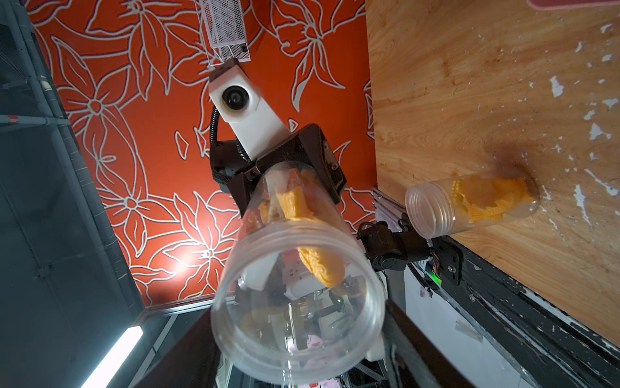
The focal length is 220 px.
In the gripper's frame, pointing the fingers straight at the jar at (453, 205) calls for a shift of 171 mm right and 40 mm down.
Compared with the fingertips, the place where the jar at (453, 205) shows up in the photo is higher.
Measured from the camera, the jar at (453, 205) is 250 mm away.
